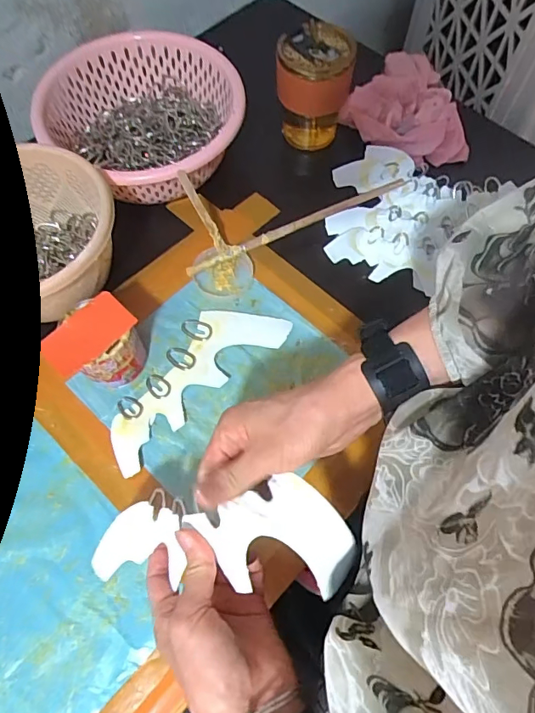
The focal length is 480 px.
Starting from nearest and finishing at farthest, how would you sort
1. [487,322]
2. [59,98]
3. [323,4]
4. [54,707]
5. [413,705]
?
[413,705]
[487,322]
[54,707]
[59,98]
[323,4]

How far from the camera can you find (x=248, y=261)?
0.525 m

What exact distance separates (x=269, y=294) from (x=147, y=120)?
0.263m

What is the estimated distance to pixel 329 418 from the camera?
12.31 inches

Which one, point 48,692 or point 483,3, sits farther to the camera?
point 483,3

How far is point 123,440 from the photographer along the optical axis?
449 mm

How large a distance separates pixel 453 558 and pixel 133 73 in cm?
62.3

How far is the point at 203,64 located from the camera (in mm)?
553

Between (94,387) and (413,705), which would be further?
(94,387)

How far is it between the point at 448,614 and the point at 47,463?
1.252 feet

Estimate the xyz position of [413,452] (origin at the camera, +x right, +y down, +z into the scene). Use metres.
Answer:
(0.088, 0.058, 0.288)

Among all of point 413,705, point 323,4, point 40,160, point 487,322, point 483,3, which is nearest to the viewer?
point 413,705

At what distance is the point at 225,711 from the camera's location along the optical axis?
0.252 m

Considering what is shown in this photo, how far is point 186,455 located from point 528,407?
315mm

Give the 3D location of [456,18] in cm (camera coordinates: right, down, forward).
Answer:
(30.6, -54.8, 77.1)

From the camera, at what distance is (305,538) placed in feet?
1.015

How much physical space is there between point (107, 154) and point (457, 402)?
0.464 meters

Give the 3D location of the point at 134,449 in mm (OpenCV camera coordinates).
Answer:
(-125, 87, 446)

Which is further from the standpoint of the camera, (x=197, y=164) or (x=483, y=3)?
(x=483, y=3)

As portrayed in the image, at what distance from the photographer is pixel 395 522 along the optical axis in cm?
26.6

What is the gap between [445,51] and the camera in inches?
33.34

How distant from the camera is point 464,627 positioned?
172mm

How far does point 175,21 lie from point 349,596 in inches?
27.55
